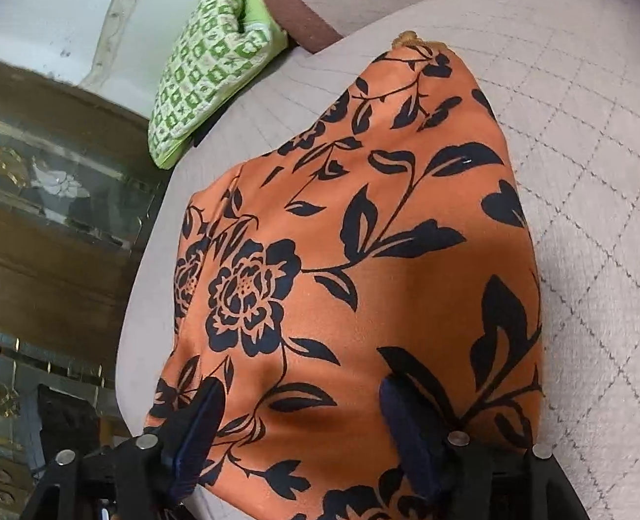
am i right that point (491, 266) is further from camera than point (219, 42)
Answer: no
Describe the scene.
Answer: A gripper with two dark jaws is at an orange cloth item printed with black flowers and leaves, resting on a pale quilted surface. A green and white patterned cushion sits behind it. On the left is a brown wooden piece of furniture with decorated glass-like panels.
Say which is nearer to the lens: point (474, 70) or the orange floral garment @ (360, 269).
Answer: Pretty sure it's the orange floral garment @ (360, 269).
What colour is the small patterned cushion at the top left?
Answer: Green and white
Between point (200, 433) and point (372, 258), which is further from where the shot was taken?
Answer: Point (372, 258), by depth.
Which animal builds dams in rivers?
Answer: Beavers build dams from branches and mud.
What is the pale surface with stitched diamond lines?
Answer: A quilted seat or bed cover
